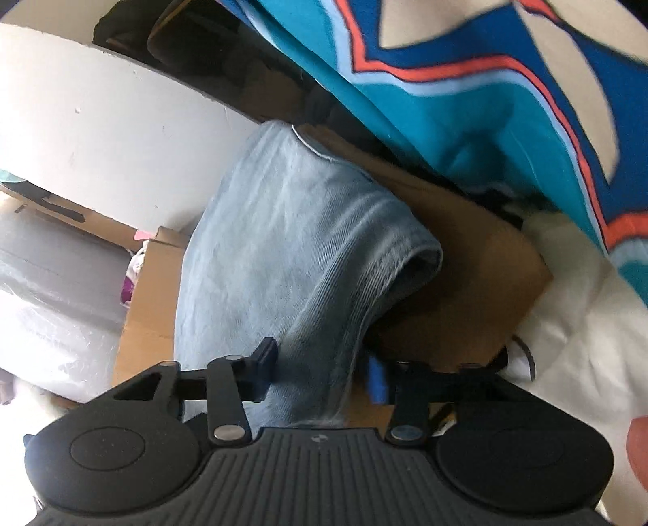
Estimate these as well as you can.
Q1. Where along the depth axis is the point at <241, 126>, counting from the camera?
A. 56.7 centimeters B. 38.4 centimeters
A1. B.

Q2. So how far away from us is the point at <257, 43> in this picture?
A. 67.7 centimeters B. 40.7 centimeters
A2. B.

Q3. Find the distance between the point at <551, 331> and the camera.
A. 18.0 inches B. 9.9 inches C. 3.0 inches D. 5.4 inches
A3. D.

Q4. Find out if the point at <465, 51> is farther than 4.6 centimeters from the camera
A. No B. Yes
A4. B.

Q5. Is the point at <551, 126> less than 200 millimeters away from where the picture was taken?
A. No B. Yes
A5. B.

